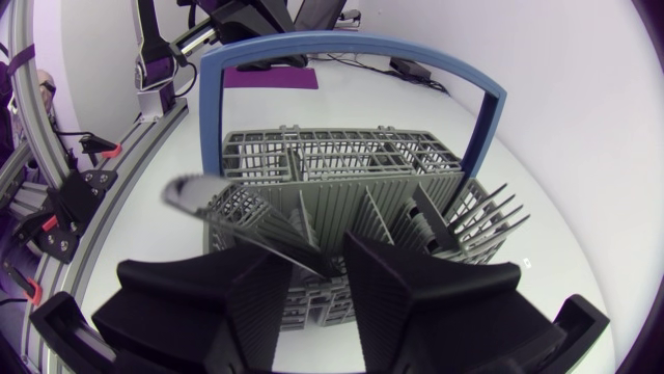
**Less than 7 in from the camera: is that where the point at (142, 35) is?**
no

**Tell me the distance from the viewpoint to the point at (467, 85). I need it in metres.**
0.737 m

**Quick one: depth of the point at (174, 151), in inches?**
14.3 in

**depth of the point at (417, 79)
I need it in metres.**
0.921 m

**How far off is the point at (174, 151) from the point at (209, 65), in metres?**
0.347 m

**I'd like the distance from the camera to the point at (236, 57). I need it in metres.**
0.092 m

